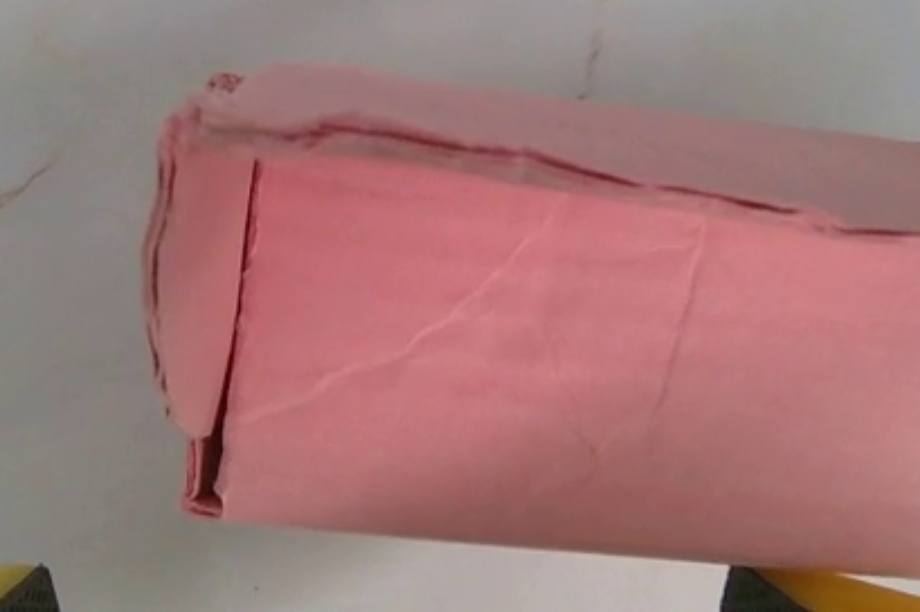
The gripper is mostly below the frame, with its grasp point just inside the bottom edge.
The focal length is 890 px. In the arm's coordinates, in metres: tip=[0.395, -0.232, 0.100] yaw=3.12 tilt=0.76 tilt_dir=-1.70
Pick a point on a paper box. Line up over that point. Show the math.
Paper box: pixel (624, 349)
Where the gripper would land: (349, 586)
Offset right in the image ≈ 0.017 m
Offset up in the image ≈ 0.021 m
Image right, in the arm's axes = (cos(yaw), sin(yaw)) = (cos(3.12), sin(3.12)) = (-1.000, 0.022)
Image up, in the arm's axes = (-sin(yaw), cos(yaw)) = (-0.022, -1.000)
Move = offset right · image right + offset up · image up = 0.017 · (-1.000, 0.022) + 0.021 · (-0.022, -1.000) = (-0.017, -0.021) m
Goal = tip + move = (0.395, -0.232) + (-0.017, -0.021) = (0.378, -0.253) m
Distance to move = √((-0.017)² + (-0.021)²) = 0.027 m
Lined up to begin with (within 0.02 m)? 0.027 ≥ 0.02, so no
